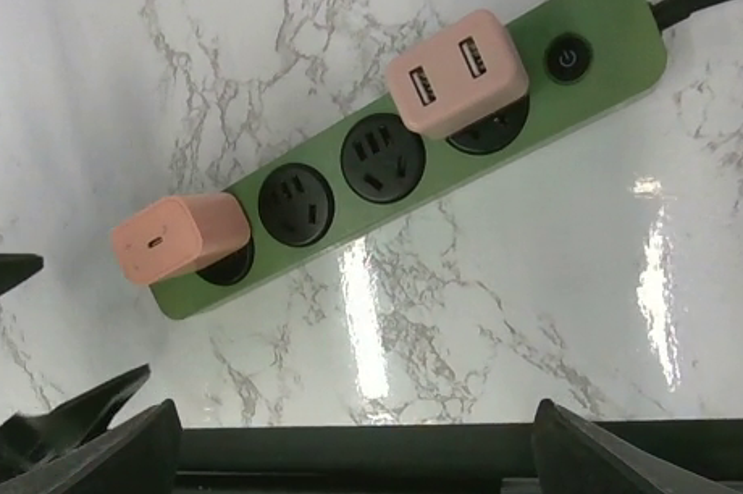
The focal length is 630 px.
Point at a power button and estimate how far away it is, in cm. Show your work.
Location: (567, 58)
Endpoints: (548, 49), (587, 68)
Apparent span = sqrt((587 - 548)^2 + (68 - 49)^2) = 43 px
Actual span: about 1.6 cm
Distance = focal length * actual span / apparent span = 630 * 1.6 / 43 = 23.4 cm
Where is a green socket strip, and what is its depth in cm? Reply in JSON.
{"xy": [603, 10], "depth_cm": 22.7}
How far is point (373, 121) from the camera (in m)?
0.260
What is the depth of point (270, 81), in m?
0.302
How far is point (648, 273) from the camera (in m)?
0.267
